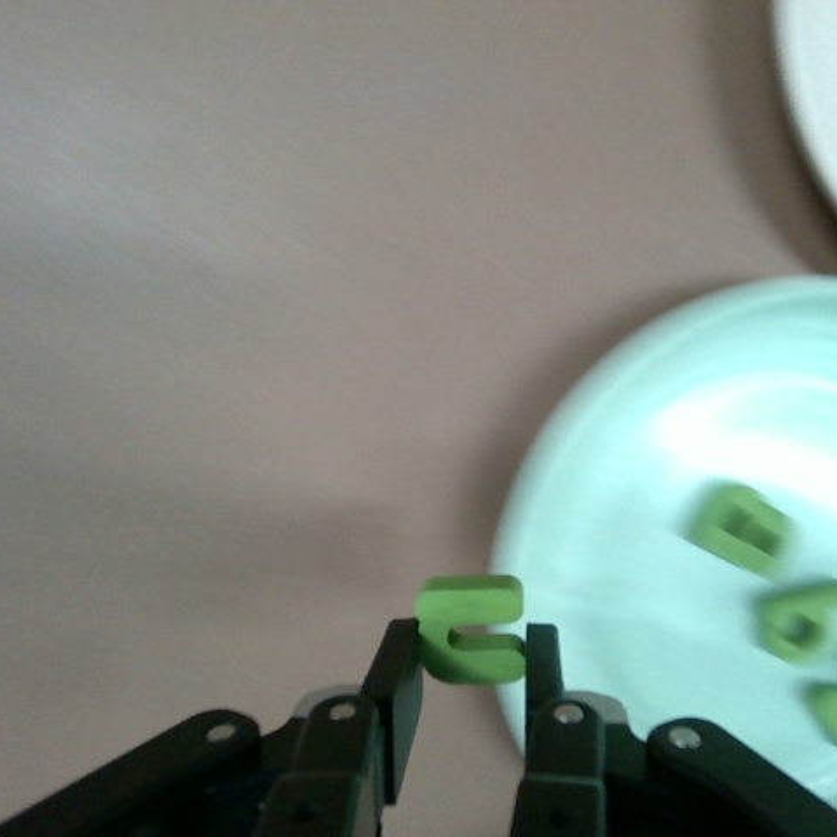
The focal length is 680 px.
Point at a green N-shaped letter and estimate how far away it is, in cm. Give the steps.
Pixel: (452, 602)
Endpoints: (469, 576), (469, 682)
Size in the image = 682 − 576 = 106 px
Real size ≈ 2.2 cm
Distance = focal length × real size / size in the image = 680 × 2.2 / 106 = 14.1 cm
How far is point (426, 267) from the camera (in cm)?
21.2
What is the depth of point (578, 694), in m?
0.136
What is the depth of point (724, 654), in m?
0.231
